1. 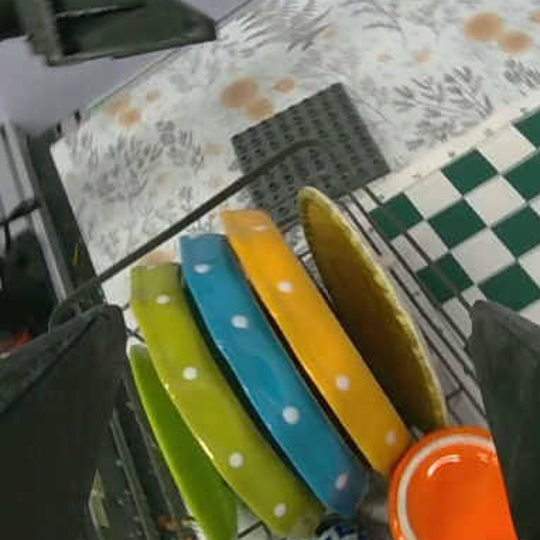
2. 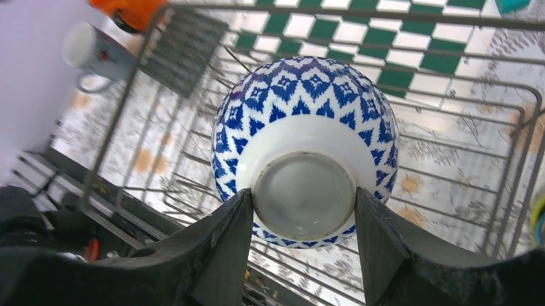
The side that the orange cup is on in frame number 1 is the right.
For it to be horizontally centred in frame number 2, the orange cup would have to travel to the right.
